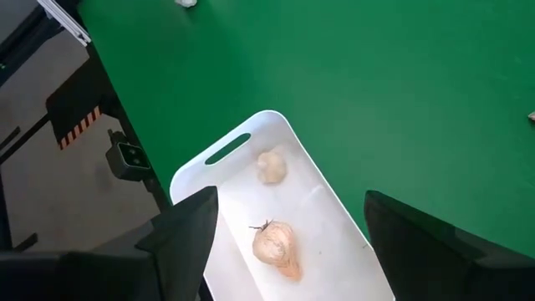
- Up or down relative to the camera picture to get the arm pointing at the whitish rectangular bin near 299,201?
= down
- Is the whitish rectangular bin left or right of the robot hand?
= right
- i need the depth for the white garlic bulb near 270,162
Answer in centimeters. Number only.
= 31.8
- how much further does the gripper need to advance to be level with the whitish rectangular bin
Answer in centimeters. Number only.
= 17.4
